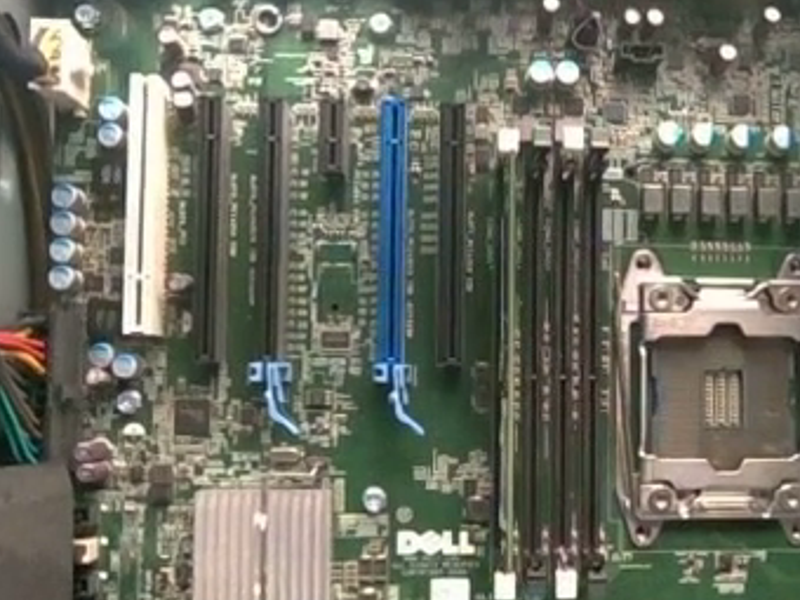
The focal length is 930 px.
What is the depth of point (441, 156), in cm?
32.4
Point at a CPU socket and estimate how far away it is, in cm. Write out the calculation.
Position in the image: (718, 427)
Edge pixels: (717, 278), (724, 518)
Apparent size = sqrt((724 - 717)^2 + (518 - 278)^2) = 240 px
Physical size: about 8.5 cm
Depth = focal length * physical size / apparent size = 930 * 8.5 / 240 = 32.9 cm
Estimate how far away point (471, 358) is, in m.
0.328
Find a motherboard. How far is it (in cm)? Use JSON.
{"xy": [495, 325], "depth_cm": 32.9}
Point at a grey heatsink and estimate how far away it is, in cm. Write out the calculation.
Position in the image: (264, 540)
Edge pixels: (194, 556), (330, 556)
Apparent size = 330 - 194 = 136 px
Physical size: about 4.5 cm
Depth = focal length * physical size / apparent size = 930 * 4.5 / 136 = 30.8 cm
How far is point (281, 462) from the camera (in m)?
0.320
